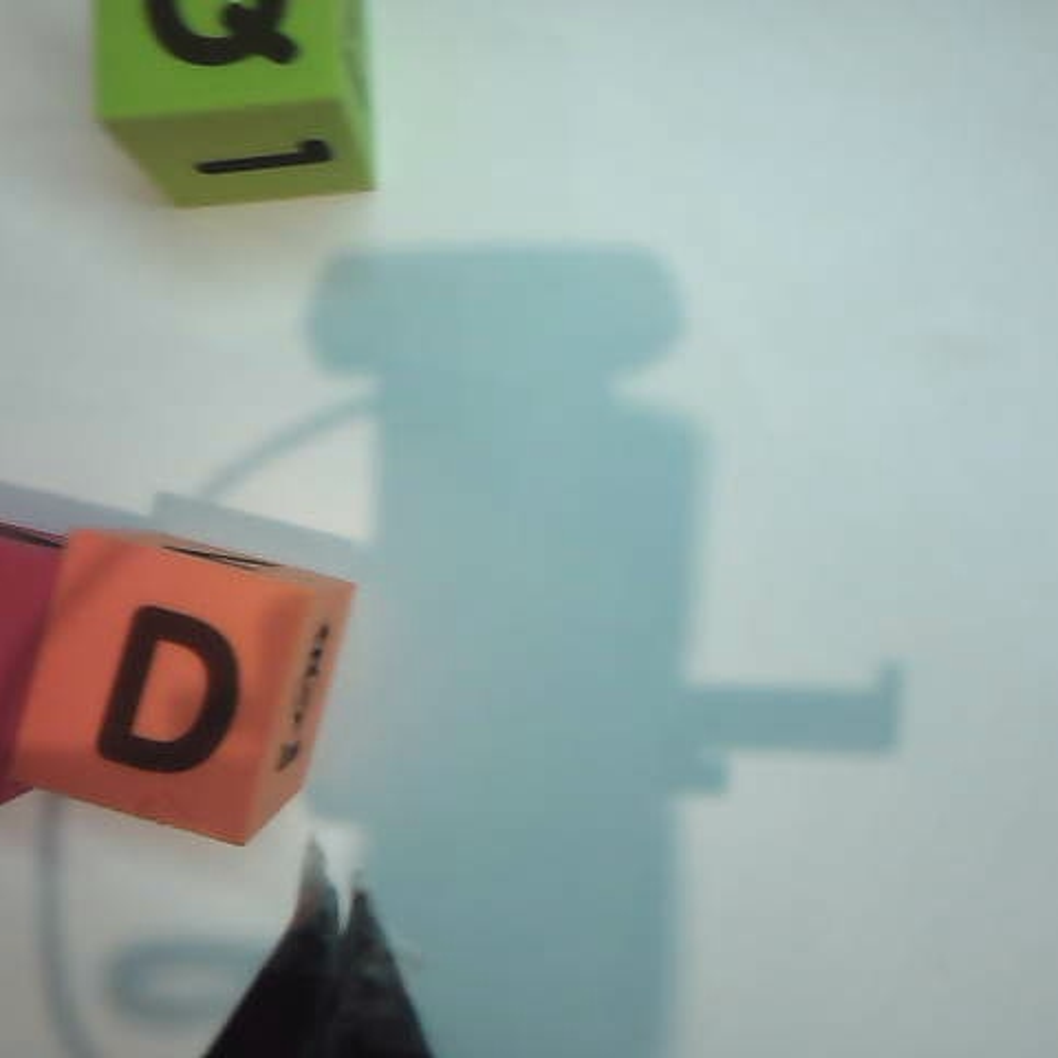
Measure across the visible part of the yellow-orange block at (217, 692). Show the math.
Actual size ≈ 6.2 cm
Endpoints: (43, 647), (318, 719)
Size in the image = sqrt((318 - 43)^2 + (719 - 647)^2) = 284 px
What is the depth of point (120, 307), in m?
0.249
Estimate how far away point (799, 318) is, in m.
0.235
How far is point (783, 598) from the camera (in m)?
0.233
